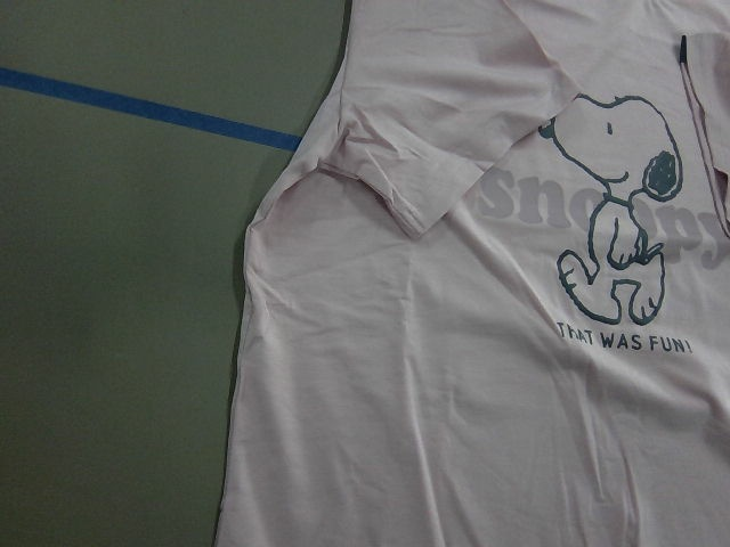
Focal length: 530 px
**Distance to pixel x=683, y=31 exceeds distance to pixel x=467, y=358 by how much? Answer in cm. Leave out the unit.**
9.6

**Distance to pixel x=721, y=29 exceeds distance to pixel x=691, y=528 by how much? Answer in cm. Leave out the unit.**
8.5

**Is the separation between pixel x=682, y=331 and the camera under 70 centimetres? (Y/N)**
Y

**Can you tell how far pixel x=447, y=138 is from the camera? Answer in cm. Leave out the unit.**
35.0

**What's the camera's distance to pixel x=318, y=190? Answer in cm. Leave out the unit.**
32.1

